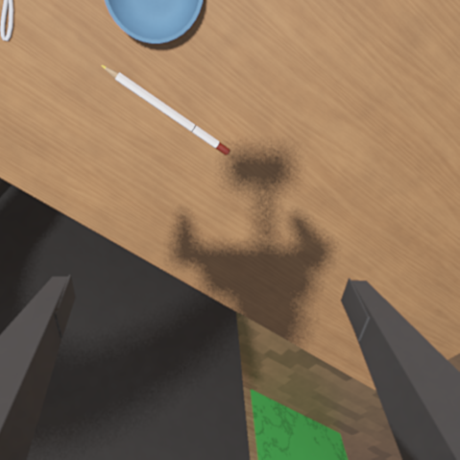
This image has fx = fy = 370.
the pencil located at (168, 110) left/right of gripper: left
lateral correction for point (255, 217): 6.9cm right
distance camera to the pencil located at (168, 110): 35.9cm
